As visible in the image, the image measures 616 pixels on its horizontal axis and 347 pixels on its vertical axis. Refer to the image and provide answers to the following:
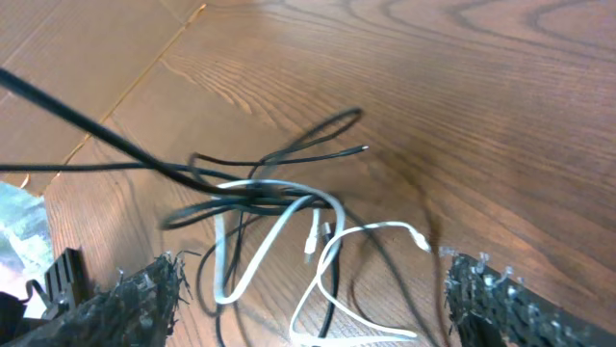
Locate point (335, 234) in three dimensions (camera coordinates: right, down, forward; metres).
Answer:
(0.032, 0.066, 0.328)

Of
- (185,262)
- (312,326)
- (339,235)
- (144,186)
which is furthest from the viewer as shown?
(144,186)

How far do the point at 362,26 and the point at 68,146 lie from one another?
794 mm

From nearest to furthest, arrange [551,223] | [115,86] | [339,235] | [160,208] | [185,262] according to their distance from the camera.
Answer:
[551,223] → [339,235] → [185,262] → [160,208] → [115,86]

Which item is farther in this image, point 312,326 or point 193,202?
point 193,202

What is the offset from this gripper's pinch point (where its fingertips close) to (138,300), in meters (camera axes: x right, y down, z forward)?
(-0.040, -0.004, -0.019)

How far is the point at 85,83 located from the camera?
0.772m

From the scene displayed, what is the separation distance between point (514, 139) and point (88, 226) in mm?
704

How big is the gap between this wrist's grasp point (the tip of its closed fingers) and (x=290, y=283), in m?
0.247

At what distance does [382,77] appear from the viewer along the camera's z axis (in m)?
0.404

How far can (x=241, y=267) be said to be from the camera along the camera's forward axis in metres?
0.369

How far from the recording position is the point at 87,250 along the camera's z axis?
56.0 centimetres

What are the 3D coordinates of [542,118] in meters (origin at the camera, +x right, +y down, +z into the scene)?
(0.216, -0.049, 0.281)

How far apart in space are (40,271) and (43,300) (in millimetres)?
536

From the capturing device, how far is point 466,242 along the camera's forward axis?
0.864ft

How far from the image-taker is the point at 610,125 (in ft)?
0.828

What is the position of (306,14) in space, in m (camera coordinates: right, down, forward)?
(0.003, -0.288, 0.572)

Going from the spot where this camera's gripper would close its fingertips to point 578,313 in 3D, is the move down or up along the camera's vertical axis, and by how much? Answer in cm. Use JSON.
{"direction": "down", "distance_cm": 6.1}

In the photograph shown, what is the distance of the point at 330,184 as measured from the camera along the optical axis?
36.3 centimetres

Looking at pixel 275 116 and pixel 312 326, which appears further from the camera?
pixel 275 116

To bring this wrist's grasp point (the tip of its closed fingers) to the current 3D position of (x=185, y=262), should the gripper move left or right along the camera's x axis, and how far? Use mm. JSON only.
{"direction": "left", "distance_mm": 161}

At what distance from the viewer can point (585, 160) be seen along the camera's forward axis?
24.9 centimetres

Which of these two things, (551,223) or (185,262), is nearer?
(551,223)

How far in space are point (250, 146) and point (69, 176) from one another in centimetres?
58.3

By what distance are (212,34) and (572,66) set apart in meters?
0.697

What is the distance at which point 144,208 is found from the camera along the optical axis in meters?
0.531

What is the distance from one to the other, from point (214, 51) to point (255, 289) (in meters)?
0.548
